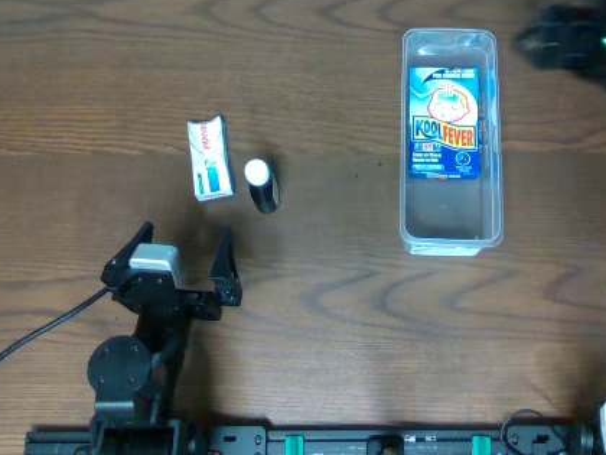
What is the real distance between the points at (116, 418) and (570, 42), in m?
0.570
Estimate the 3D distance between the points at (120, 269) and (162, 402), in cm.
14.7
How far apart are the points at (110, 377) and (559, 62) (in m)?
0.526
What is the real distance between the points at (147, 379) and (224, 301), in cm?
15.7
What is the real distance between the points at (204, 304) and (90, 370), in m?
0.132
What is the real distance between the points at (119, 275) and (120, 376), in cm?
14.1
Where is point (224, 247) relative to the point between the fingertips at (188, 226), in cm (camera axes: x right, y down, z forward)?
4.8, 2.2, -3.4
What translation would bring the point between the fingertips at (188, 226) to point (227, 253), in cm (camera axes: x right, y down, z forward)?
5.2, 2.8, -3.9
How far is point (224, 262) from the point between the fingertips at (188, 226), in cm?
8.0
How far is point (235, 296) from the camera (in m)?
0.725
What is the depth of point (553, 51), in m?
0.691
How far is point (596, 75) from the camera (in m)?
0.690
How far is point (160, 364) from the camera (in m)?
0.628
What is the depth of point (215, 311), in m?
0.719
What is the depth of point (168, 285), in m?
0.706
